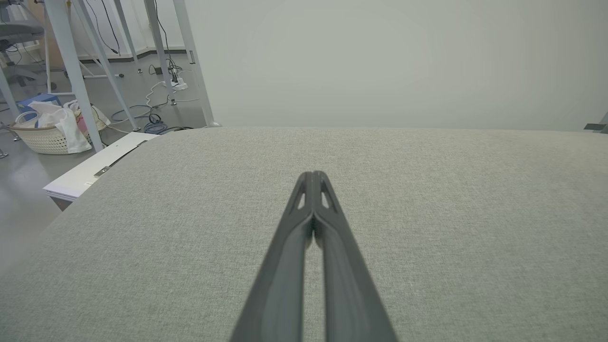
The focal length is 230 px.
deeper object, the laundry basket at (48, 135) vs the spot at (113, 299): The laundry basket at (48, 135)
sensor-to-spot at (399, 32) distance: 54.2 cm
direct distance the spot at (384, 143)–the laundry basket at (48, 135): 144.2 cm
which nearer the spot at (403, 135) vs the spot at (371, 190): The spot at (371, 190)
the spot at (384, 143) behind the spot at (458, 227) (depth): 15.0 cm
